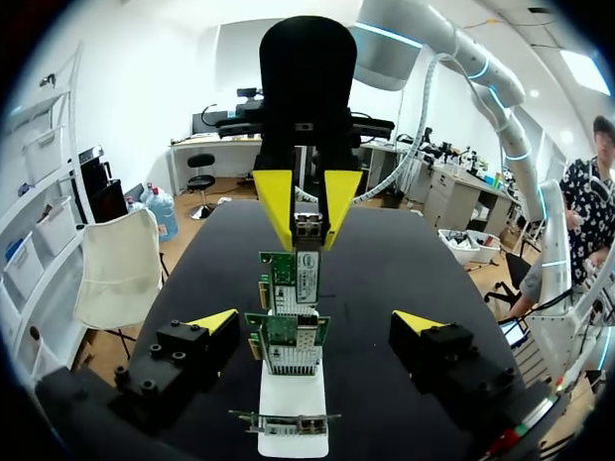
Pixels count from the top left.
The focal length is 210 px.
Prompt: The card seen at <282, 268> is how far from the point at <313, 416>? [inches]
Response: 6.9 inches

Prompt: Camera distance of the card seen at <282, 268>? [inches]
Response: 8.7 inches

Prompt: please estimate depth for the point at <313, 416>
[inches]
Response: 6.2 inches

